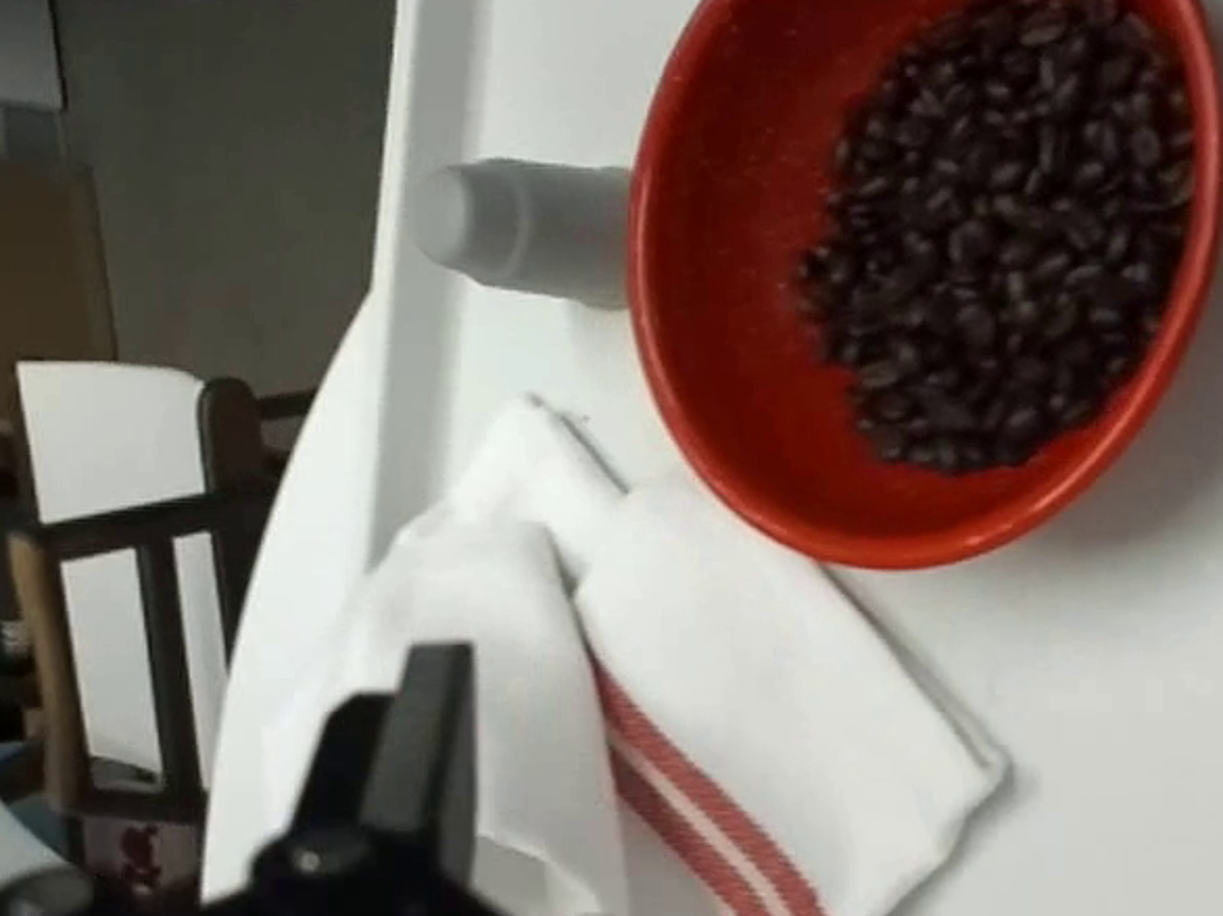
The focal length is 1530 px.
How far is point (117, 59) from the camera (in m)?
2.451
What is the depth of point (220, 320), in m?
2.222
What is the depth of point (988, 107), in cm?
37.5
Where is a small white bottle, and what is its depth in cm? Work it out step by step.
Position in the image: (516, 222)
Edges: (513, 289), (524, 161)
Span in pixels = sqrt((524 - 513)**2 + (289 - 161)**2) = 128 px
Real span ~ 3.8 cm
Distance = focal length * real span / span in pixels = 1530 * 3.8 / 128 = 45.4 cm
